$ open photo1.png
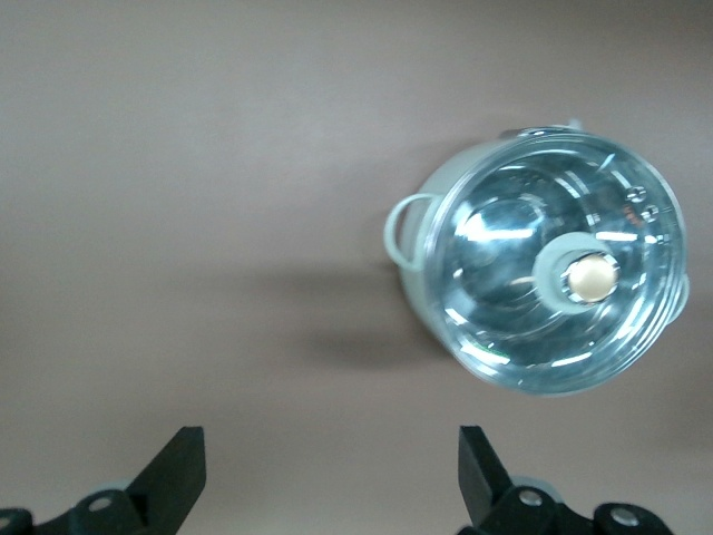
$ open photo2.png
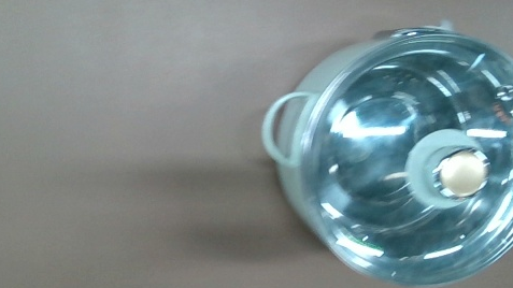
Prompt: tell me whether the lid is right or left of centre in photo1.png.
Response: Right

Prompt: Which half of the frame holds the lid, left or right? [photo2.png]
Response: Right

